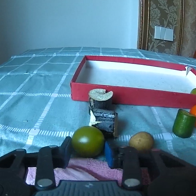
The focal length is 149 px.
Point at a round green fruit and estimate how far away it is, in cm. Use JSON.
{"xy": [88, 141], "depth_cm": 13.8}
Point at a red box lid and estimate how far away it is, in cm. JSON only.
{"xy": [133, 97], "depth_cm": 23.9}
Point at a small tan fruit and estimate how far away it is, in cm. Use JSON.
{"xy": [141, 141], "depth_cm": 15.0}
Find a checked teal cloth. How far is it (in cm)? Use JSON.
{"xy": [3, 101], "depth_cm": 26.0}
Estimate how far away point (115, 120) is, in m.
0.176
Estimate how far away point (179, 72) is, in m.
0.382
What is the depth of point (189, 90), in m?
0.306
